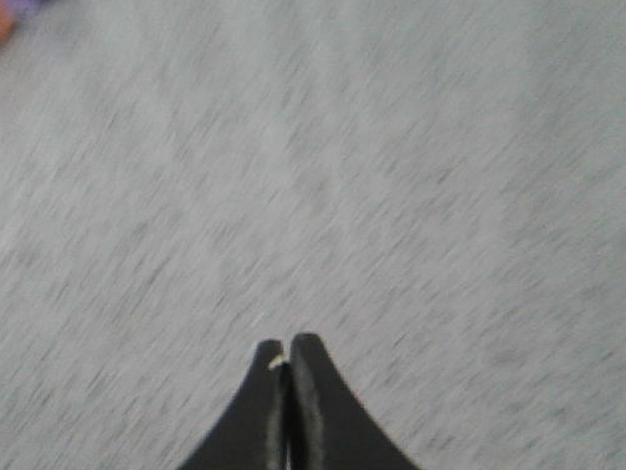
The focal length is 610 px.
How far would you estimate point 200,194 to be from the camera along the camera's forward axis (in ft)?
1.13

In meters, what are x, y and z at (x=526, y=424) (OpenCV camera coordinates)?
(0.079, 0.070, 0.236)

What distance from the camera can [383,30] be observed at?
17.24 inches

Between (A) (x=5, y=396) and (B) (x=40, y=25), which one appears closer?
(A) (x=5, y=396)

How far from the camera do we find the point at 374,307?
27.9cm

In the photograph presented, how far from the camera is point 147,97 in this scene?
416 millimetres

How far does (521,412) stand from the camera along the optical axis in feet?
0.78

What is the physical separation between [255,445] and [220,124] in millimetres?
327

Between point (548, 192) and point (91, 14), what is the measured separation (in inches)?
15.65

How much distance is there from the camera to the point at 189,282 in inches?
11.84

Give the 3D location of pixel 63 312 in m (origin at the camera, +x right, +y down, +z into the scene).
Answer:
(-0.122, 0.038, 0.297)

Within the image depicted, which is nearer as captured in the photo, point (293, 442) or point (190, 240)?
point (293, 442)

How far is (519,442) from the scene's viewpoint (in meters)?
0.23

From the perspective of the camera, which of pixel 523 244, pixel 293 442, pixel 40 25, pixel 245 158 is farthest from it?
pixel 40 25

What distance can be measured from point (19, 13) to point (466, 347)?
484mm

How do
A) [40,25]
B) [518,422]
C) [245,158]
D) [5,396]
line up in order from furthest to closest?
1. [40,25]
2. [245,158]
3. [5,396]
4. [518,422]

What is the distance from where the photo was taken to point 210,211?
0.33 metres

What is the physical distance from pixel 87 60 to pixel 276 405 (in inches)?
17.20

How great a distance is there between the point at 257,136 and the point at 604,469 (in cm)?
24.8

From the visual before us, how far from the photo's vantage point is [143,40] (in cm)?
46.9

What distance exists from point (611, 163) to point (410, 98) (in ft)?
0.39

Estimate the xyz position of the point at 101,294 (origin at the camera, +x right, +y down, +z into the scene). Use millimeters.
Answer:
(-105, 29, 302)

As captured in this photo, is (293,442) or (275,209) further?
(275,209)
